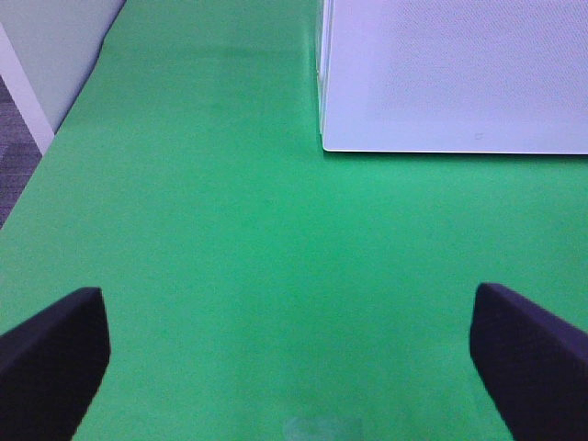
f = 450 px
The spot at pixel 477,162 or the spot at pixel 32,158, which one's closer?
the spot at pixel 477,162

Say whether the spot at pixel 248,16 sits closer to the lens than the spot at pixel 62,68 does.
no

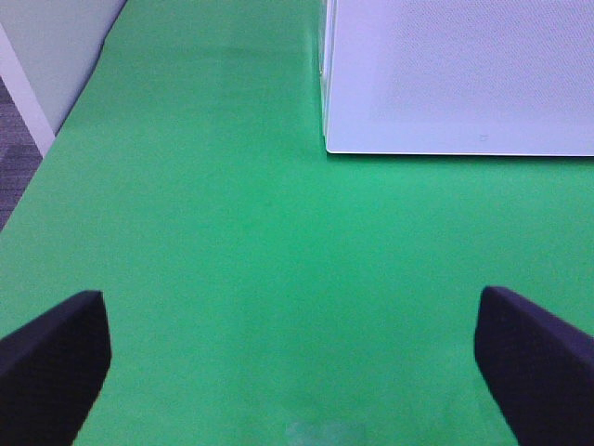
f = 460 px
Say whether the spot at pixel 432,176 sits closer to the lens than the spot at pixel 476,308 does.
no

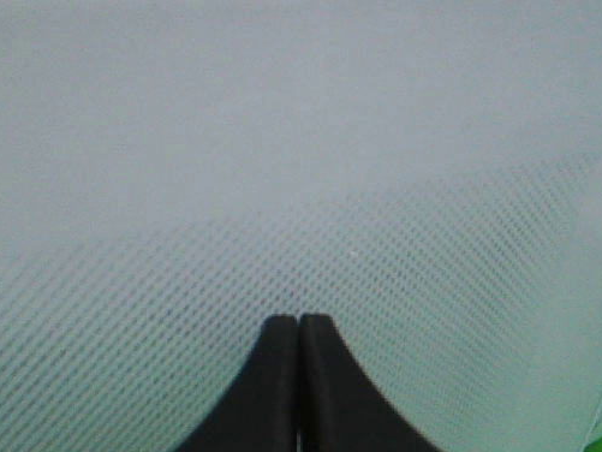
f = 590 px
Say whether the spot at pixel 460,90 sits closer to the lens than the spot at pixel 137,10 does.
no

